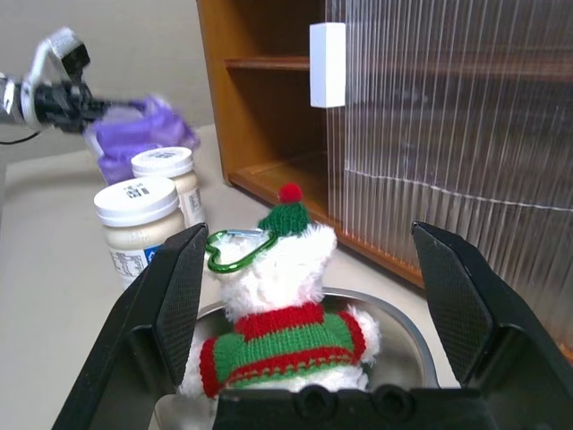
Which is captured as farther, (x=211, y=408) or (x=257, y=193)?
(x=257, y=193)

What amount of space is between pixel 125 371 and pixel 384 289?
0.793 ft

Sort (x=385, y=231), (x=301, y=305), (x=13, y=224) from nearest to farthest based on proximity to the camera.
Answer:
(x=301, y=305), (x=385, y=231), (x=13, y=224)

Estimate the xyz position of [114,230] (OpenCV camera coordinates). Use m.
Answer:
(-0.113, 0.011, 0.241)

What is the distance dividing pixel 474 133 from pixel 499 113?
0.054ft

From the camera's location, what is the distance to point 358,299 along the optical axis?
0.21 meters

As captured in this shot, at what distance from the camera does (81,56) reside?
0.47 metres

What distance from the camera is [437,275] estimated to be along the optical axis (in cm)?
9.1

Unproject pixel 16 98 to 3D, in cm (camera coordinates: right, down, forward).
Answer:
(-32.2, -14.3, 43.1)

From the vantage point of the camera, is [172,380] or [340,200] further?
[340,200]

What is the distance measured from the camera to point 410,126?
23.2 centimetres

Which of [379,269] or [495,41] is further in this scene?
[379,269]

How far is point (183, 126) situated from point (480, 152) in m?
0.32

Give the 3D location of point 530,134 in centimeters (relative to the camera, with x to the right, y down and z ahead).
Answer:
(12.7, -4.1, 17.9)

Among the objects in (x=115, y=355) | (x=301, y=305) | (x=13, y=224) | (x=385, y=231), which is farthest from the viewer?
(x=13, y=224)

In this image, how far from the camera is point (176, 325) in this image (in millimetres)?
78

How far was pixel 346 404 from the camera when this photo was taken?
60 millimetres

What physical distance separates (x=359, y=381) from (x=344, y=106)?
0.19 metres

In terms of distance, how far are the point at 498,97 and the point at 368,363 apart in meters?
0.16

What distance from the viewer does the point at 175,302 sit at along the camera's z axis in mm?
78

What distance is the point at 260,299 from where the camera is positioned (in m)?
0.17

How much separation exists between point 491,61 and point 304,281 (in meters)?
0.15

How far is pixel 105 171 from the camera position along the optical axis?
1.259 feet
